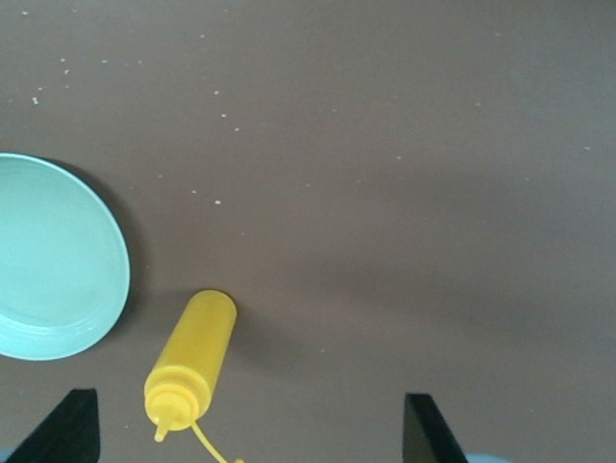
Q: Please tell me the depth of the spot at (582,315) as seen from the camera.
A: 0.495 m
Q: I'd like the distance from the camera to the yellow squeeze bottle at pixel (193,354).
A: 0.389 m
Q: Of the mint-green plate at pixel (16,257) and the spot at (190,454), which has the smaller depth?
A: the mint-green plate at pixel (16,257)
Q: Give me the direct distance from the mint-green plate at pixel (16,257) to the yellow squeeze bottle at pixel (193,354).
A: 0.219 m
Q: How far is the spot at (582,315) located from the spot at (372,85)?
A: 0.291 m
Q: How far is the spot at (372,85) from where the picture was taken?
A: 0.430 m
Q: Give an estimate of the distance between the spot at (190,454) and the spot at (84,27).
A: 0.429 m
Q: how far behind the spot at (84,27), depth-wise, is the spot at (124,308)?
A: 0.082 m
